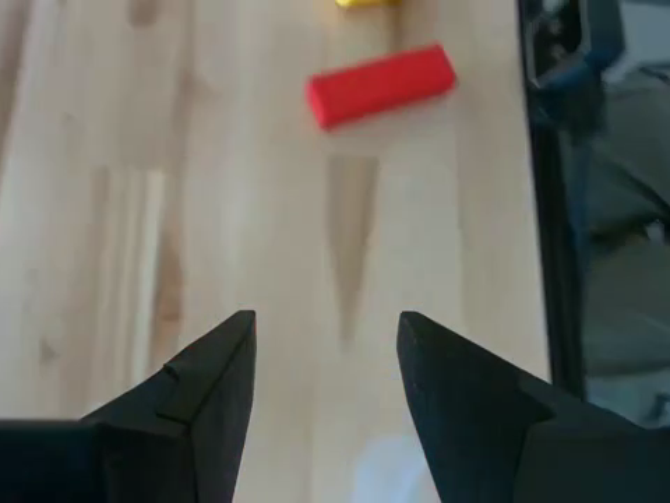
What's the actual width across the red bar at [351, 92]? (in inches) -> 1.2
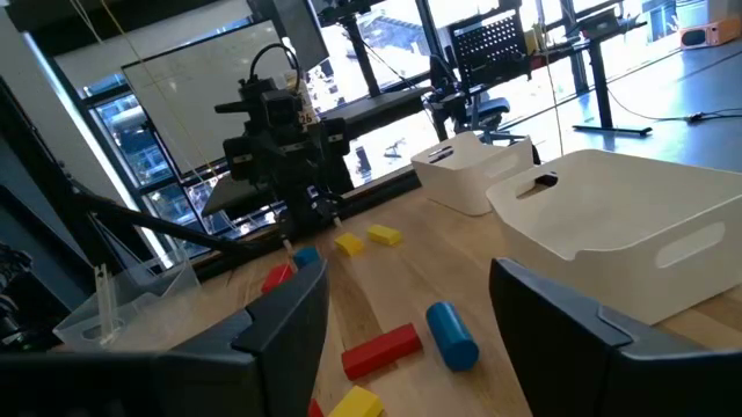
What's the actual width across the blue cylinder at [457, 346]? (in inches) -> 1.1
